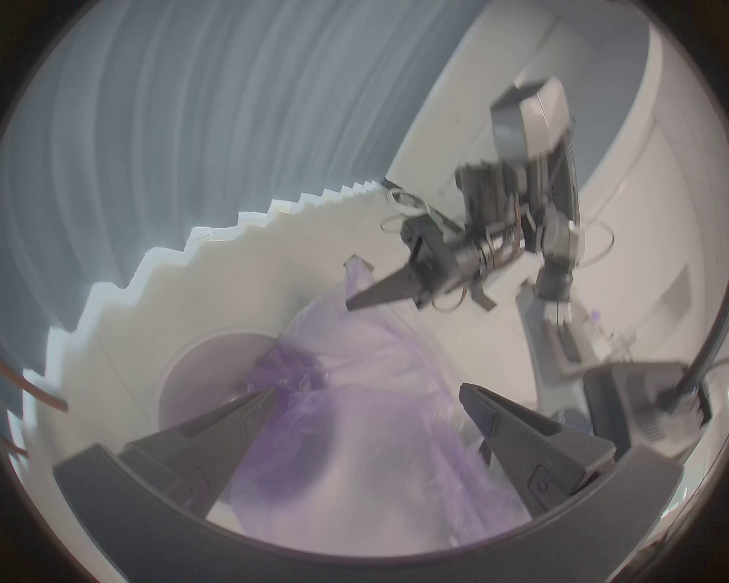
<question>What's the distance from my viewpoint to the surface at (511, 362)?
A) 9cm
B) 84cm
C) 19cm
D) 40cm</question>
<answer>B</answer>
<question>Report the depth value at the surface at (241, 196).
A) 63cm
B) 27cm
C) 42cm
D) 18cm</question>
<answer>A</answer>
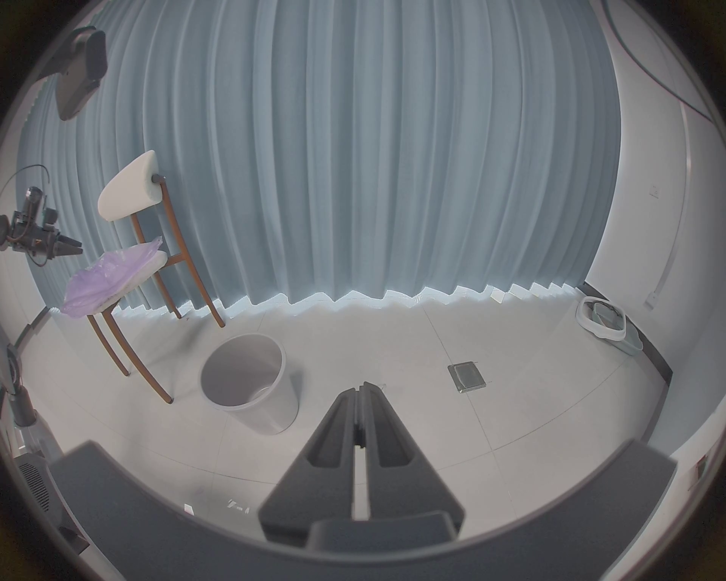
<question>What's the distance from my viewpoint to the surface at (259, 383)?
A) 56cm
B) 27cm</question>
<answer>A</answer>
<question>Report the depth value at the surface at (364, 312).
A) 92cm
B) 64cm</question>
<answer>A</answer>
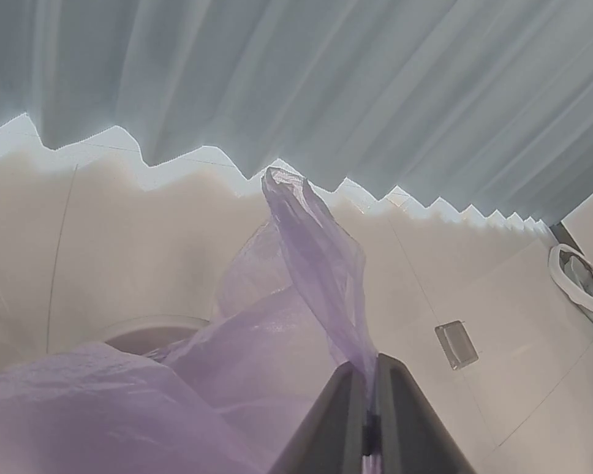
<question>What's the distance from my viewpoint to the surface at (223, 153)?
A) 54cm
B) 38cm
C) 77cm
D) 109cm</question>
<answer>C</answer>
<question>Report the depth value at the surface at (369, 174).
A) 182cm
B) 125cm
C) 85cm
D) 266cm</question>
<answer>C</answer>
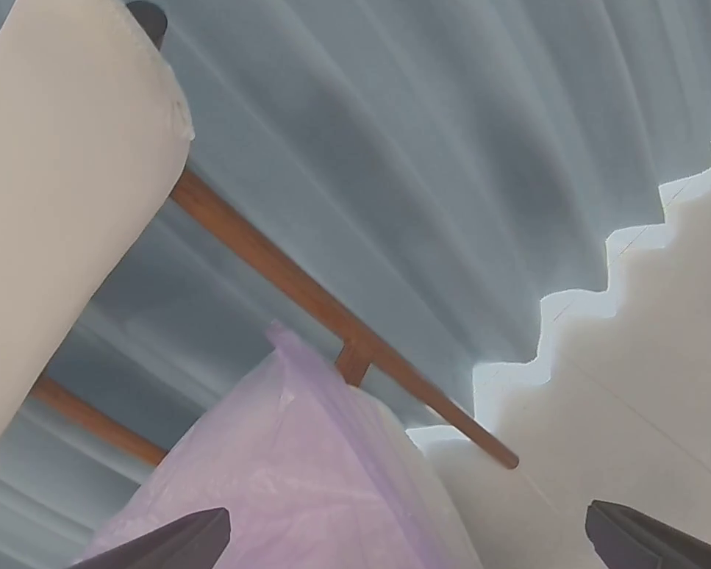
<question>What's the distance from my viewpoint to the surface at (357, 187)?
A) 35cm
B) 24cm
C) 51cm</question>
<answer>C</answer>
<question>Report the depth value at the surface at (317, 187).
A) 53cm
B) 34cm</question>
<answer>A</answer>
